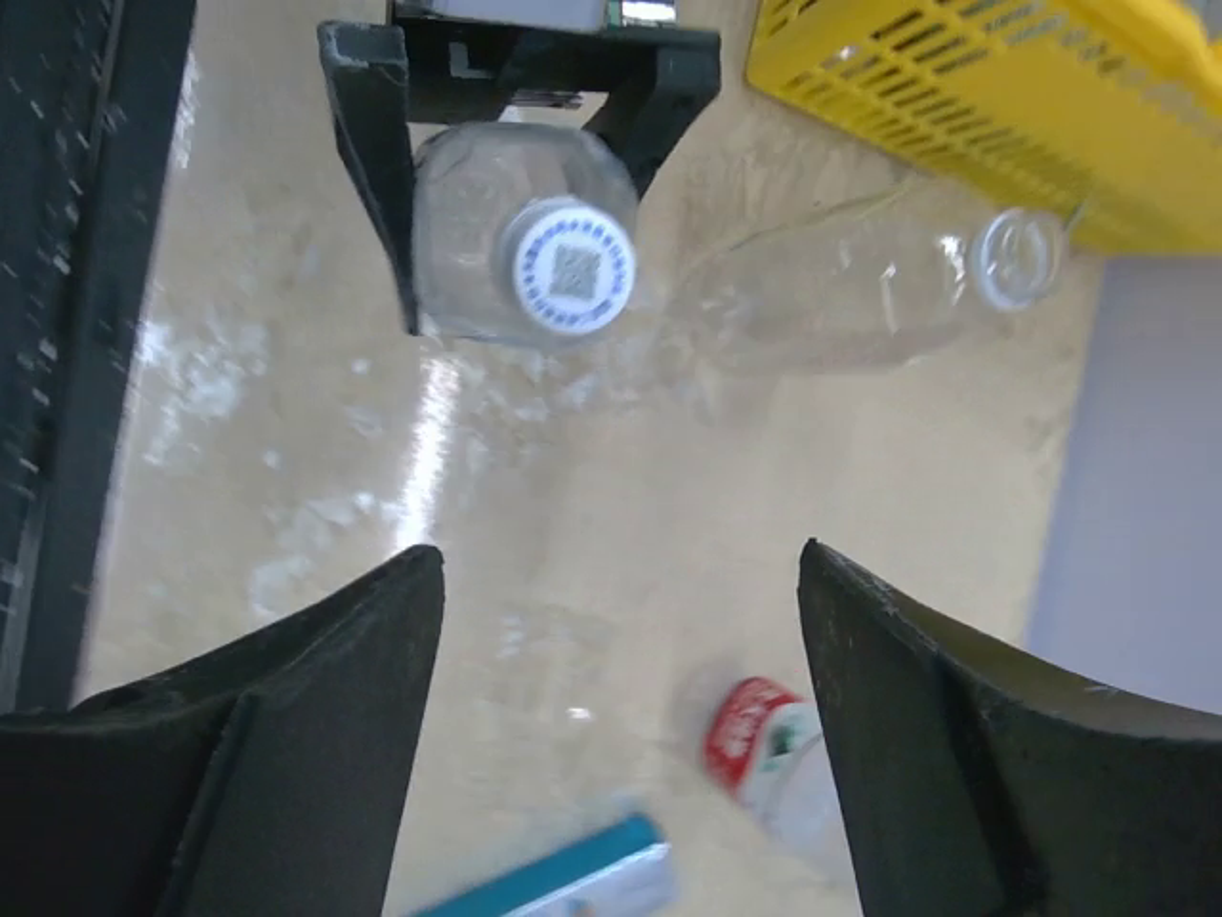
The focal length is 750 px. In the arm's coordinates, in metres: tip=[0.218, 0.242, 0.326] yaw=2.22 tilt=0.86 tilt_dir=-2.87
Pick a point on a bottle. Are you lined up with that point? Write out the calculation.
Bottle: pixel (524, 258)
Where the gripper would land if lowered vertically: (409, 452)
Error right in the image ≈ -0.007 m (measured parallel to the ground, though from here the point appears right of the landing spot)
Error up in the image ≈ 0.065 m
Image right, in the arm's axes = (cos(yaw), sin(yaw)) = (cos(2.22), sin(2.22)) = (-0.605, 0.797)
Image up, in the arm's axes = (-sin(yaw), cos(yaw)) = (-0.797, -0.605)
Move = error right × image right + error up × image up = -0.007 × (-0.605, 0.797) + 0.065 × (-0.797, -0.605) = (-0.048, -0.045) m
New position = tip + move = (0.218, 0.242) + (-0.048, -0.045) = (0.170, 0.197) m
Distance to move = √((-0.048)² + (-0.045)²) = 0.066 m
Lined up (within 0.02 m)? 0.066 ≥ 0.02, so no
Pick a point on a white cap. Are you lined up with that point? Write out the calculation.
White cap: pixel (569, 253)
Where the gripper would land if lowered vertically: (409, 452)
Error right in the image ≈ 0.002 m
Error up in the image ≈ 0.065 m
Image right, in the arm's axes = (cos(yaw), sin(yaw)) = (cos(2.22), sin(2.22)) = (-0.605, 0.797)
Image up, in the arm's axes = (-sin(yaw), cos(yaw)) = (-0.797, -0.605)
Move = error right × image right + error up × image up = 0.002 × (-0.605, 0.797) + 0.065 × (-0.797, -0.605) = (-0.053, -0.038) m
New position = tip + move = (0.218, 0.242) + (-0.053, -0.038) = (0.165, 0.204) m
Distance to move = √((-0.053)² + (-0.038)²) = 0.065 m
Lined up (within 0.02 m)? 0.065 ≥ 0.02, so no
